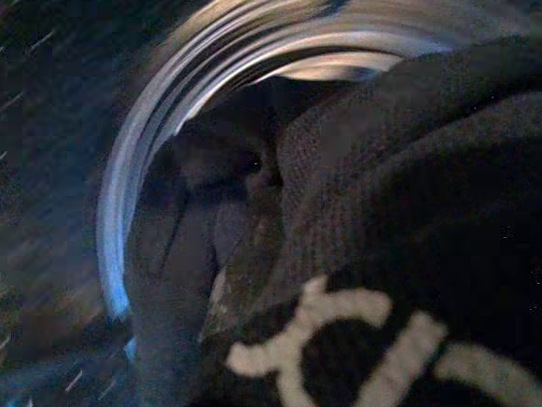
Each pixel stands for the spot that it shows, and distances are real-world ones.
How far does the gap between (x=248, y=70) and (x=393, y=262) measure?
490 mm

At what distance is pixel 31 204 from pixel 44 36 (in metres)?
0.175

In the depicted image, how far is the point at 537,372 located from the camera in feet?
0.170

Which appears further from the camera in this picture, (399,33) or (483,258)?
(399,33)

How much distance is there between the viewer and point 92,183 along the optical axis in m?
0.444

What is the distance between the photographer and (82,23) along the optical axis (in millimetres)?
388

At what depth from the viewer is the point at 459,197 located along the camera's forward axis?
6.7cm

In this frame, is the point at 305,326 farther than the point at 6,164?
No

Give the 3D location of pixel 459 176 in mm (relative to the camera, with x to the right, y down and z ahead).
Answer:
(34, -5, 69)

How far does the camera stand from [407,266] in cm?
6.2

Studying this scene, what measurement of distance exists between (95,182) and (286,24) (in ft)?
0.998

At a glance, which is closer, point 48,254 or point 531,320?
point 531,320

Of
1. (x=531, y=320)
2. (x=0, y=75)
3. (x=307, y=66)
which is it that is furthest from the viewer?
(x=307, y=66)

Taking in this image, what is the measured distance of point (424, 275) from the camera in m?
0.061

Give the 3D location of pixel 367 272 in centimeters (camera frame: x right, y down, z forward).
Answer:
(1.6, 1.2, 6.4)

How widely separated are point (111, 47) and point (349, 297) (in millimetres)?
439

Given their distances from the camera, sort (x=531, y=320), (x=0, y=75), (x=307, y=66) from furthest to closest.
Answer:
(x=307, y=66)
(x=0, y=75)
(x=531, y=320)

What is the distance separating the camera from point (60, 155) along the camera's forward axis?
414mm

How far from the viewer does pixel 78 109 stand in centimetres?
41.5

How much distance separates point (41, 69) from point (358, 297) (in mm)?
427

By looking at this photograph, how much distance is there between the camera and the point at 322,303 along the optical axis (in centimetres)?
6.5

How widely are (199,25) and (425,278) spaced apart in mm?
466

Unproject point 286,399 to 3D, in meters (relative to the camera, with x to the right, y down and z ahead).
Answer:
(0.003, 0.033, 0.063)
